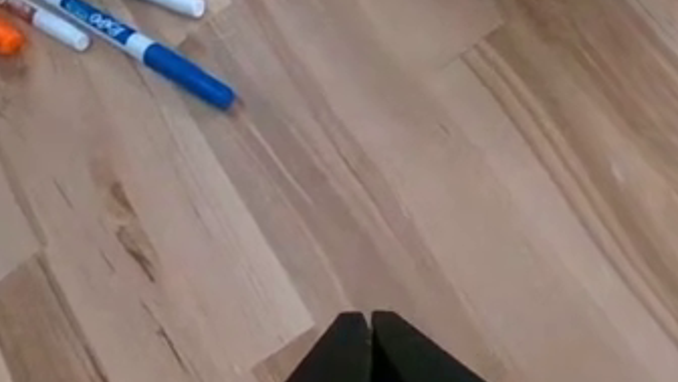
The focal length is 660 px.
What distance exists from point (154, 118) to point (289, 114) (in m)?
0.06

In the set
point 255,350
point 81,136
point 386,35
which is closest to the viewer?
point 255,350

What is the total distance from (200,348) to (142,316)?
31 millimetres

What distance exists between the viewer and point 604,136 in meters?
0.24

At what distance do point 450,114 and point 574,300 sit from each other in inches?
3.24

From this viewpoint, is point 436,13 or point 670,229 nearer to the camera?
point 670,229

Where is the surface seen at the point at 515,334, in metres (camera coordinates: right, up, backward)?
(0.061, -0.050, -0.229)

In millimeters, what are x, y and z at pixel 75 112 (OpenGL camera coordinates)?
(-124, 37, -304)

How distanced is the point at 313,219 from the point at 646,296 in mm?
122

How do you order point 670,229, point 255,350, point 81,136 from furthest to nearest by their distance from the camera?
1. point 81,136
2. point 255,350
3. point 670,229

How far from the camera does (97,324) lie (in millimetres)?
272

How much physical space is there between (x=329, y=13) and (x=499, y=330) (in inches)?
5.80

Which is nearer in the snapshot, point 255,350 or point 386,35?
point 255,350

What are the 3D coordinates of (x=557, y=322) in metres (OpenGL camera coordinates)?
(0.075, -0.045, -0.226)

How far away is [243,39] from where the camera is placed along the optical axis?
0.951 feet

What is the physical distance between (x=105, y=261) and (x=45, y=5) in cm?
14.0

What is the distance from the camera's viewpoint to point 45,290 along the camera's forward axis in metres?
0.28

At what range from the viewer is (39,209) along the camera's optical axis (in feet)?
0.97

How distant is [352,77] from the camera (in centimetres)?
27.1

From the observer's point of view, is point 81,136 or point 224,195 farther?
point 81,136

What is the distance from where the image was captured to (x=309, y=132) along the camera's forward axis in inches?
10.63

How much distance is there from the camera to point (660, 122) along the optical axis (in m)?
0.24

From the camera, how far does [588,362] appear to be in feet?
0.72
